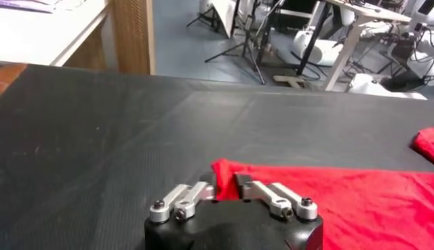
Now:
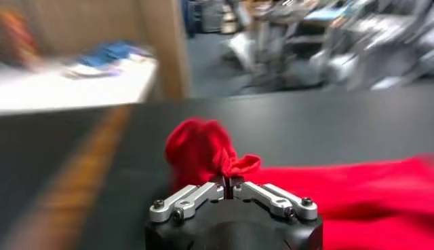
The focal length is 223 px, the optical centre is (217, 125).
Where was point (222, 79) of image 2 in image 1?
[194, 41]
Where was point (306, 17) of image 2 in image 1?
out of view
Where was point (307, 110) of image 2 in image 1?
[320, 134]
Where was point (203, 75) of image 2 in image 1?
[173, 31]
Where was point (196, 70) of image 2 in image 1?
[167, 24]
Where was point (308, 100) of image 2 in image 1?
[319, 115]
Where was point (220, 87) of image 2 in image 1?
[190, 50]
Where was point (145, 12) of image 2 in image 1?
out of view
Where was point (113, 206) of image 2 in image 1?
out of view
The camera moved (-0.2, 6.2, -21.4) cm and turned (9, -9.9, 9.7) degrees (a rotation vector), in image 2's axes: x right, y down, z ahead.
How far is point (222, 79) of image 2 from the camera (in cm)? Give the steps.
Match in image 1: (194, 41)
Lens distortion: small
Corrected for the turn = (194, 41) rotated by (-9, 9.9, -9.7) degrees = (222, 81)
Disparity in y = 81 − 79 = 2 px, too small to triangulate
Depth by eye ≈ 298.5 cm
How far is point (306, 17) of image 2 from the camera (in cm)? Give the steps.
Match in image 1: out of view, so can't triangulate
Depth by eye ≈ 187.0 cm
